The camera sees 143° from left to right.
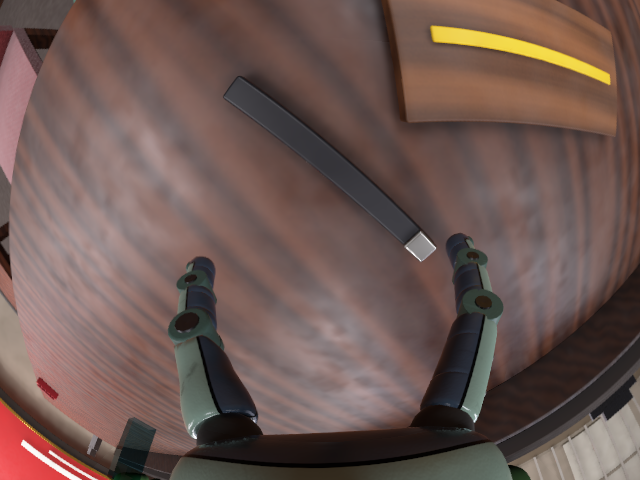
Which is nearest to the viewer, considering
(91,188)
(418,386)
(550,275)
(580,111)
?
(580,111)

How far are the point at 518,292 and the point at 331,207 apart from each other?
0.206 meters

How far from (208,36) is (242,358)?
27.6cm

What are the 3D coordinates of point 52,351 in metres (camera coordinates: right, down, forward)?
(-0.622, 0.259, 0.321)

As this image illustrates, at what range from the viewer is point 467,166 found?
144 mm

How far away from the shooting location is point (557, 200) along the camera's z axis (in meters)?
0.150

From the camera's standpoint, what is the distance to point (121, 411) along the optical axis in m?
0.429

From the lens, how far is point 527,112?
4.31 inches

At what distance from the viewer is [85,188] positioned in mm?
149

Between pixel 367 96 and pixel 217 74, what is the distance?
8.7 centimetres

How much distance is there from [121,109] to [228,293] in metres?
0.163

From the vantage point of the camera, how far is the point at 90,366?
31.0 cm

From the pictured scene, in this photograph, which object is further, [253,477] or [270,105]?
[270,105]

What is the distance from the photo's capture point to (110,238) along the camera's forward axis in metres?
0.172

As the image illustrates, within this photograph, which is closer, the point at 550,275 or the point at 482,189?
the point at 482,189

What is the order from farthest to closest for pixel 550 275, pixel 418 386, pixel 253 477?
pixel 418 386
pixel 550 275
pixel 253 477

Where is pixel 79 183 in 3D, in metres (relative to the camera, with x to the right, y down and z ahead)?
(-0.204, -0.048, 0.147)

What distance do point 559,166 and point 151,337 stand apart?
431 mm

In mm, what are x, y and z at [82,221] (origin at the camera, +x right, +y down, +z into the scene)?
(-217, -17, 164)

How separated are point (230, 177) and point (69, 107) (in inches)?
6.41

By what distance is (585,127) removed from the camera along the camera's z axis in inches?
4.16

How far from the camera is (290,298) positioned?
197 mm

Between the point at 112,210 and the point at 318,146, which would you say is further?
the point at 112,210
